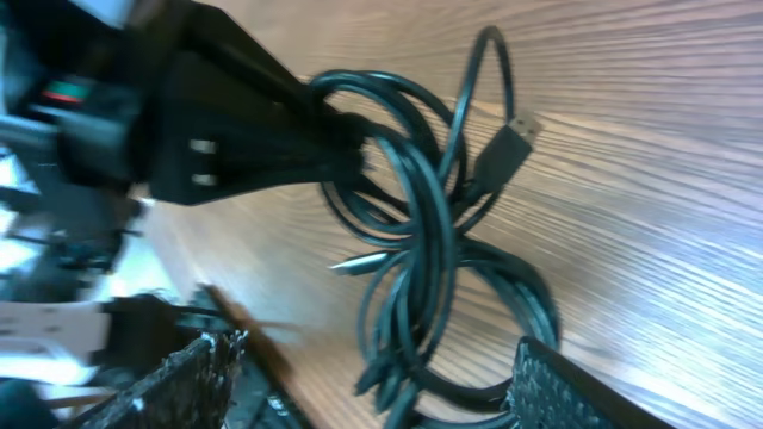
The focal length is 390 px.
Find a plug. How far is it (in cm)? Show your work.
Pixel: (507, 150)
Edge pixels: (491, 141), (520, 164)
Span in the image = sqrt((520 - 491)^2 + (164 - 141)^2) = 37 px
Real span ≈ 1.5 cm
Distance = focal length * real span / span in the image = 390 * 1.5 / 37 = 15.8 cm
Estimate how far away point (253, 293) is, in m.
0.516
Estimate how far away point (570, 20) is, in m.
0.369
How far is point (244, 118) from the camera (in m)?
0.131
